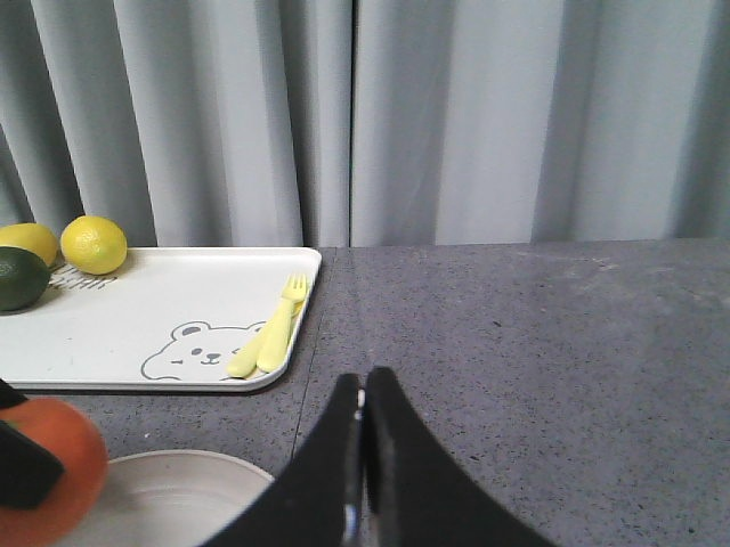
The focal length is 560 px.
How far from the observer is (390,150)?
67.4 centimetres

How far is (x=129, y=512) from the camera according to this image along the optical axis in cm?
35.1

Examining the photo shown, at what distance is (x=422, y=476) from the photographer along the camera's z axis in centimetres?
7.5

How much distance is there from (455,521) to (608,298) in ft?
1.850

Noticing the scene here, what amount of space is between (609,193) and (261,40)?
1.486 feet

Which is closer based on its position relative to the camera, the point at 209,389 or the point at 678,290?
the point at 209,389

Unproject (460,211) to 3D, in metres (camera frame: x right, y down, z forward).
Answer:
(0.126, -0.063, 0.719)

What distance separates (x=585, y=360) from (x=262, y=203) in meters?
0.415

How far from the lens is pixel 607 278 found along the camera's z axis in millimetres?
611

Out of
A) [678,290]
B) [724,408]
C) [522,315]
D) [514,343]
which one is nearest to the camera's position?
[724,408]

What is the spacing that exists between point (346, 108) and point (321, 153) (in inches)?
2.39

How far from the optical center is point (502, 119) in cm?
65.6

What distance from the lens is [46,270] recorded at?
592mm

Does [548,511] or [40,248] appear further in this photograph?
[40,248]

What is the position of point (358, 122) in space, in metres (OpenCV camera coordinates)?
(-0.003, -0.161, 0.655)

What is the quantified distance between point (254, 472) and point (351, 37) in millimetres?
473

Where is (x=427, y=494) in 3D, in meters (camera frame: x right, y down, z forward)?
(0.008, 0.029, 0.071)

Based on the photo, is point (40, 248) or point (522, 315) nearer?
point (522, 315)

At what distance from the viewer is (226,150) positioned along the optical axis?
2.253 ft

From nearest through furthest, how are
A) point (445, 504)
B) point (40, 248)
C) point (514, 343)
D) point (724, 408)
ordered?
point (445, 504) → point (724, 408) → point (514, 343) → point (40, 248)

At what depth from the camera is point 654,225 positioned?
703 millimetres

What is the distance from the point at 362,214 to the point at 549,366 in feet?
1.036

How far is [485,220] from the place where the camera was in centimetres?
71.5
